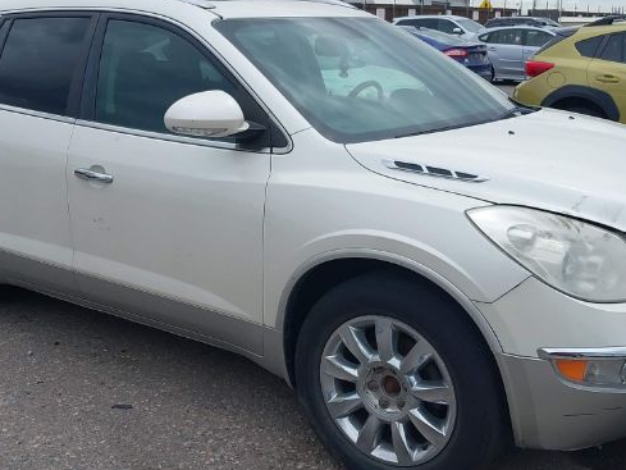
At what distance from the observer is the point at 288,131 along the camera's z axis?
133 inches

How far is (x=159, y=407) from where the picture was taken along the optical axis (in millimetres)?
3924

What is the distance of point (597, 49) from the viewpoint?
936 cm

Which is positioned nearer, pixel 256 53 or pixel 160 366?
pixel 256 53

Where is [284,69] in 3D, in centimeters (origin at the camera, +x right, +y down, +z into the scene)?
(-11, -67, 363)

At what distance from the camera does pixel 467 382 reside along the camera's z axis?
2913 mm

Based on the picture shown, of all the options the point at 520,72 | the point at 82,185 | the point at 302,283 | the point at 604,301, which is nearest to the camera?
the point at 604,301

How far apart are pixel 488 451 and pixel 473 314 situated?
18.7 inches

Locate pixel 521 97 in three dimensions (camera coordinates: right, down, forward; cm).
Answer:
(229, -151, 1000)

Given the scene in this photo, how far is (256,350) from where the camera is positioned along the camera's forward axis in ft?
11.7

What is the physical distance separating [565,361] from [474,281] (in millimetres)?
363

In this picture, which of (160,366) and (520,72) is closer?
(160,366)

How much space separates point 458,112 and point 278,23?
879 mm

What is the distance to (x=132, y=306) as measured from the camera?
3.95 m

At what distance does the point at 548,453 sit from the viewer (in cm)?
353

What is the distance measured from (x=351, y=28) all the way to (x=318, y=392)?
1.81m

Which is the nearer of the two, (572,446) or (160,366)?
(572,446)

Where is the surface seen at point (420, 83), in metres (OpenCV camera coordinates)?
(0.48, -0.68, 4.06)

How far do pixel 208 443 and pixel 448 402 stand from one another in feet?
3.61

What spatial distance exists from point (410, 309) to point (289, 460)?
0.89m

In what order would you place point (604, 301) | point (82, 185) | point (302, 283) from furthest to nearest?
point (82, 185) → point (302, 283) → point (604, 301)

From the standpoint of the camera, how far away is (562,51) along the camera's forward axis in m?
9.55

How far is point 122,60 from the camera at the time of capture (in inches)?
156
